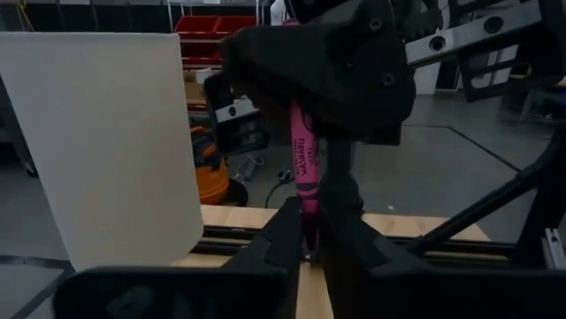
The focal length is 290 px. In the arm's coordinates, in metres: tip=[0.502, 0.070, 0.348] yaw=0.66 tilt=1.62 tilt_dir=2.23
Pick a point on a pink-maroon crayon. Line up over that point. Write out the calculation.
Pink-maroon crayon: at (304, 159)
Where the gripper would land: (311, 212)
Offset right in the picture ≈ -0.003 m
Offset up in the picture ≈ 0.001 m
Picture right, in the arm's axes = (cos(yaw), sin(yaw)) = (cos(0.66), sin(0.66)) = (0.790, 0.613)
Picture up, in the arm's axes = (-sin(yaw), cos(yaw)) = (-0.613, 0.790)
Move = offset right * picture right + offset up * picture up = -0.003 * (0.790, 0.613) + 0.001 * (-0.613, 0.790) = (-0.003, -0.001) m
Target = tip + move = (0.502, 0.070) + (-0.003, -0.001) = (0.499, 0.069) m
Length of the move = sqrt((-0.003)^2 + (-0.001)^2) = 0.003 m
Lined up to begin with (within 0.02 m)? 0.003 < 0.02, so yes
